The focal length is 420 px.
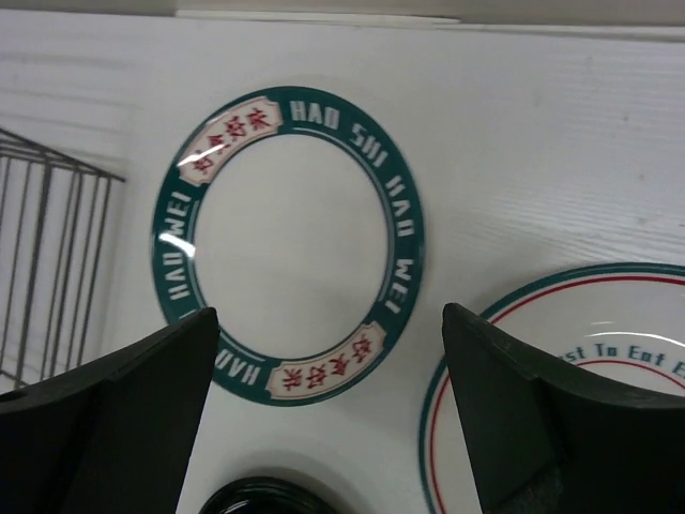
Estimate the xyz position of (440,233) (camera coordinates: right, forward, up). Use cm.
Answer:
(5.6, 24.7, 1.5)

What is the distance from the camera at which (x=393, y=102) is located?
257mm

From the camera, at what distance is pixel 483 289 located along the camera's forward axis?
237 mm

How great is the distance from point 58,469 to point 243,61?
29.3 centimetres

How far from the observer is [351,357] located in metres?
0.259

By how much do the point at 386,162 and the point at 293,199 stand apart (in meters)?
0.072

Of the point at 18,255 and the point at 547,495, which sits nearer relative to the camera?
the point at 547,495

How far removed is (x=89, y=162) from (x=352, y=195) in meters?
0.249

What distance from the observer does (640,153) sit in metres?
0.208

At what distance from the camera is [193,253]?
31.6 cm

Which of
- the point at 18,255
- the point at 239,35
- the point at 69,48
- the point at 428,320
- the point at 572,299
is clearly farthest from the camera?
the point at 18,255

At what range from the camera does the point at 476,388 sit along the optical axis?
0.111 meters

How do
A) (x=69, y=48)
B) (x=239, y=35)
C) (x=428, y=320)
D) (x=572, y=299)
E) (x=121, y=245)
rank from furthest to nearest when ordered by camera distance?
1. (x=69, y=48)
2. (x=121, y=245)
3. (x=239, y=35)
4. (x=428, y=320)
5. (x=572, y=299)

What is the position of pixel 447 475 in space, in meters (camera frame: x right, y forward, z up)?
(0.060, 0.245, -0.126)

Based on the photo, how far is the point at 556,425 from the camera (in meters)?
0.069

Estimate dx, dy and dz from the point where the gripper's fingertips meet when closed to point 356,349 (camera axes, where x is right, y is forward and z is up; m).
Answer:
(0.013, 0.109, -0.035)

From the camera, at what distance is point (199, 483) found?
318mm

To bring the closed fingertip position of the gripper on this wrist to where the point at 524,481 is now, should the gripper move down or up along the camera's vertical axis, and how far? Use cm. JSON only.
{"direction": "down", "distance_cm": 2.4}

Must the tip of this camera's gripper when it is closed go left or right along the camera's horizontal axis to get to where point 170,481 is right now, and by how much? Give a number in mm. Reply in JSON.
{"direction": "left", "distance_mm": 39}

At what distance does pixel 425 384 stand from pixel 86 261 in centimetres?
30.4

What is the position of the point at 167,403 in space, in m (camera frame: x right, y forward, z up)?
(-0.044, 0.106, -0.036)

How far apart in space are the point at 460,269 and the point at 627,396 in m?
0.177

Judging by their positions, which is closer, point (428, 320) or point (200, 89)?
point (428, 320)

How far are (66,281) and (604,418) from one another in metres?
0.426

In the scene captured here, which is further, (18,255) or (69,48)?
(18,255)

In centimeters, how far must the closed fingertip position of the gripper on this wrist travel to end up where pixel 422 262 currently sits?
10.3

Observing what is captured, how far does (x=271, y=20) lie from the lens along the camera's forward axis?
0.293 metres
